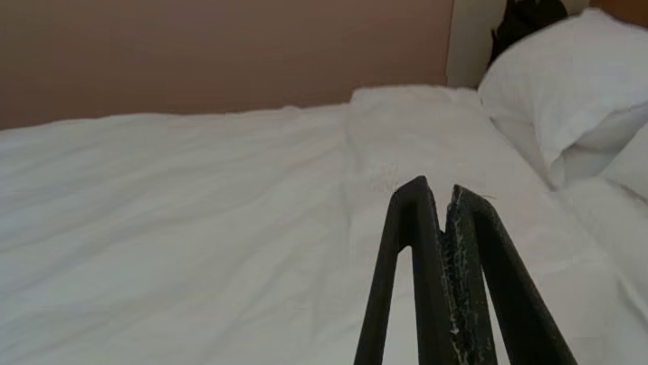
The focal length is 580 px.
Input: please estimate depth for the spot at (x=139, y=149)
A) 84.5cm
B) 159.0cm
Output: B
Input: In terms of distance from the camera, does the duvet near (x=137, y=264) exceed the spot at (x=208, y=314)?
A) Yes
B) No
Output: A
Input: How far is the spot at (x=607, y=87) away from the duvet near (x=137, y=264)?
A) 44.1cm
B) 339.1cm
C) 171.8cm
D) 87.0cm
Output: D
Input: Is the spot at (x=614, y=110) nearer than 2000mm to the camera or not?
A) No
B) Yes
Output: B
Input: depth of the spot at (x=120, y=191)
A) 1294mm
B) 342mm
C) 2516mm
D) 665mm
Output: A
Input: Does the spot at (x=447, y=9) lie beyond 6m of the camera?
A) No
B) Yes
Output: A
